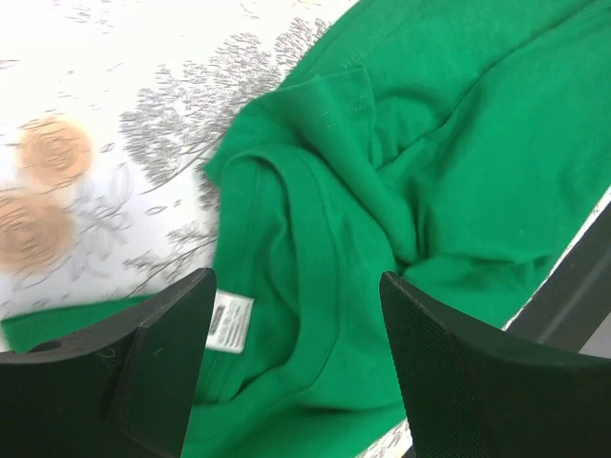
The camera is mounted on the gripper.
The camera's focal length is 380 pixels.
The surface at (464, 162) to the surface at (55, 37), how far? 21.7 cm
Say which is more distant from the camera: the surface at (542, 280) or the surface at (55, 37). the surface at (542, 280)
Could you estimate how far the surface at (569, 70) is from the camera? 25.0 cm
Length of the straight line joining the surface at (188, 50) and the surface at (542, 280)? 24.8 cm
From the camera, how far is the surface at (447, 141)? 23.3 cm
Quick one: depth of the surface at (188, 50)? 18.0 cm
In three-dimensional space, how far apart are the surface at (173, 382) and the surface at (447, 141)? 20.6 cm
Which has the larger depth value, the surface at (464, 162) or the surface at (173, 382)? the surface at (464, 162)
